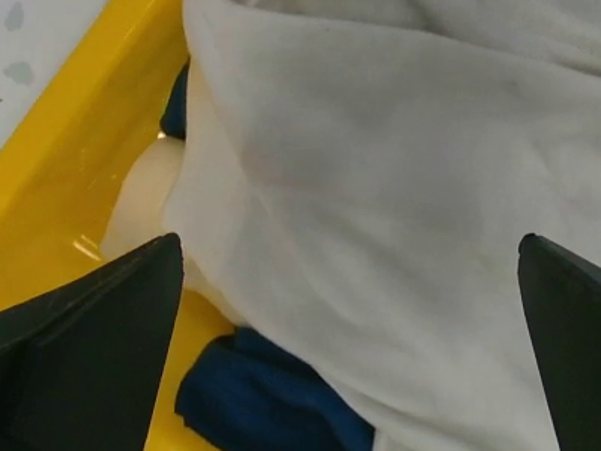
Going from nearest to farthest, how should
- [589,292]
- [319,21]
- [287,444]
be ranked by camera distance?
[589,292] < [319,21] < [287,444]

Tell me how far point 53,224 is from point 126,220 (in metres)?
0.02

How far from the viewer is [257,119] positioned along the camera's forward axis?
15.5cm

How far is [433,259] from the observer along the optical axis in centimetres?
17.8

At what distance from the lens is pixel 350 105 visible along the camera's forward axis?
153mm

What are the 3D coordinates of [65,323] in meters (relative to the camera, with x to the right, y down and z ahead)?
(-0.036, 0.015, 0.096)

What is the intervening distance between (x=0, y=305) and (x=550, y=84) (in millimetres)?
175

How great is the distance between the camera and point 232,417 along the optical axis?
20.1 cm

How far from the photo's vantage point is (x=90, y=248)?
0.23m

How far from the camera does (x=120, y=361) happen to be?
0.12m

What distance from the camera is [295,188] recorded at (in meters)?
0.17

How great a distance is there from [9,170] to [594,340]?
6.06 inches

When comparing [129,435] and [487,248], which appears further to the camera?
[487,248]

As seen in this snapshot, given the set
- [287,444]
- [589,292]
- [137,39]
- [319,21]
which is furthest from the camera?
[287,444]

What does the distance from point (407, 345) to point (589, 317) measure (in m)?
0.09

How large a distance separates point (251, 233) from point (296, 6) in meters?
0.07

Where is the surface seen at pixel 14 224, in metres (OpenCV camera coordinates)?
(-0.085, -0.001, 0.185)

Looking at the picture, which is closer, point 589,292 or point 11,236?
point 589,292

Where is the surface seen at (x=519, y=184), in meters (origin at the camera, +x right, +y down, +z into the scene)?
(0.064, -0.012, 0.168)

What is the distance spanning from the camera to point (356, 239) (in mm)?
177

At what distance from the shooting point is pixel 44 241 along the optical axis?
0.21 meters

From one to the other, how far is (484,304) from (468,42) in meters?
0.08
